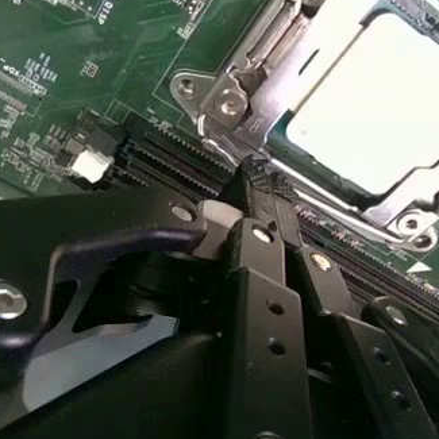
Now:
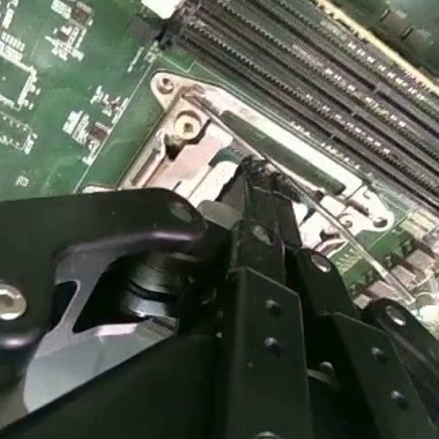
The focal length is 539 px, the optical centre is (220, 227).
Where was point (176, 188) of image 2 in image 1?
[307, 64]
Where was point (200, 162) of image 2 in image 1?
[348, 21]
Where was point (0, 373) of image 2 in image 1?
on the gripper
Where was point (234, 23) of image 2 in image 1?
out of view
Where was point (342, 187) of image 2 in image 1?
out of view
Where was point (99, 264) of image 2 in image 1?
on the gripper
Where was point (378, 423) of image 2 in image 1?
on the gripper
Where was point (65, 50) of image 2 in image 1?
out of view
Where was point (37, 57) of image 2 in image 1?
out of view
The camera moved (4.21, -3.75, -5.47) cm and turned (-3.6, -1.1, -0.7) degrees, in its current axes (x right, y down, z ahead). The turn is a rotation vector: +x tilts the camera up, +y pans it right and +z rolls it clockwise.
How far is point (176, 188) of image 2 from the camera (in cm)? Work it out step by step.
Same point in image 1: (307, 64)
Lens distortion: small
Without the rotation = (307, 64) rotated by (3.6, 1.1, 0.7) degrees = (322, 27)
Shift in y = 27 - 188 = -161 px
Pixels from centre = 27 - 227 = -200 px
Depth = (focal length * move down - pixels from centre * move ahead) / shift = (539 * (-3.75) - (-200) * (-5.47)) / (-161) = (-2021.25 - 1094) / (-161) = -3115.25 / (-161) = 19.3 cm
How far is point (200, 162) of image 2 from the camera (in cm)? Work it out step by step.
Same point in image 1: (348, 21)
Lens distortion: small
Without the rotation = (348, 21) rotated by (3.6, 1.1, 0.7) degrees = (365, -18)
Shift in y = -18 - 162 = -180 px
Pixels from centre = -18 - 227 = -245 px
Depth = (focal length * move down - pixels from centre * move ahead) / shift = (539 * (-3.75) - (-245) * (-5.47)) / (-180) = (-2021.25 - 1340.15) / (-180) = -3361.4 / (-180) = 18.7 cm
